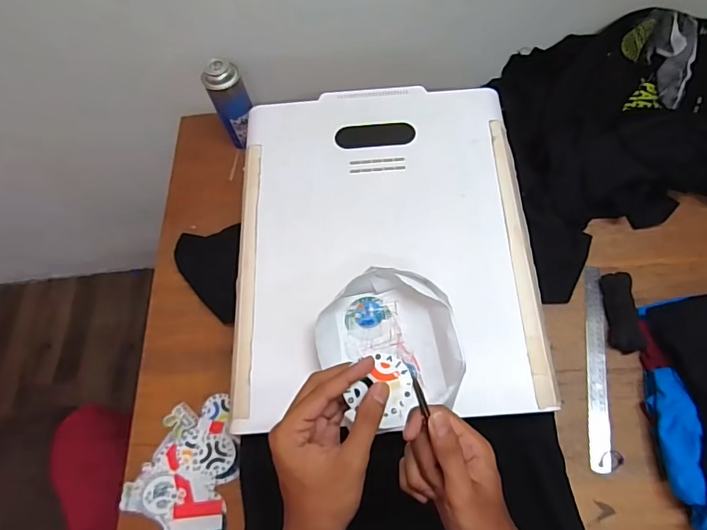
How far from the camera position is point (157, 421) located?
743 mm

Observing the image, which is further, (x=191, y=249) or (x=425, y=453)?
(x=191, y=249)

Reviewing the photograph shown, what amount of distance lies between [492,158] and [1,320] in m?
1.843

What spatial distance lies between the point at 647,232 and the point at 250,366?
70.4cm

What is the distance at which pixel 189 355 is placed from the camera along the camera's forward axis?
78.5 centimetres

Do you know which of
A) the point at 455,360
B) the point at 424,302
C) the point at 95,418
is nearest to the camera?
the point at 455,360

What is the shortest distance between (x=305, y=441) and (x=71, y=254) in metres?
1.883

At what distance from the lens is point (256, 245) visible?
666 mm

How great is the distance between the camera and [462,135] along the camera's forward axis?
700 millimetres

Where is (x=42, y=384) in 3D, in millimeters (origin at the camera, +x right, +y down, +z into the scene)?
(-993, 385, 1587)

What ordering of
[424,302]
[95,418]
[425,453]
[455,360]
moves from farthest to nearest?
[95,418] > [424,302] > [455,360] > [425,453]

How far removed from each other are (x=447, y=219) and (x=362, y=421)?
14.16 inches

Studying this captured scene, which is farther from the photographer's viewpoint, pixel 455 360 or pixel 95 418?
pixel 95 418

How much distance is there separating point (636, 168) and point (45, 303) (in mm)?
1891

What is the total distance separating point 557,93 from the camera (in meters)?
0.817

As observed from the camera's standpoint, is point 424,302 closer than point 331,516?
No

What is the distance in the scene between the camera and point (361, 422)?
1.208 ft

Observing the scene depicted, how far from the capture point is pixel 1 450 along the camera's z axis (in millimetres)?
945

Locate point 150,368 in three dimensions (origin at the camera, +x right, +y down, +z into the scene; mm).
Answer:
(-317, 163, 763)

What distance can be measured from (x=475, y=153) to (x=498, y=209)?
0.099m

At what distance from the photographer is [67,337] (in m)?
1.667

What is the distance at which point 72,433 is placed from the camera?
0.945 m

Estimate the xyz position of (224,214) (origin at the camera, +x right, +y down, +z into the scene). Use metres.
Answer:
(-0.239, -0.095, 0.902)
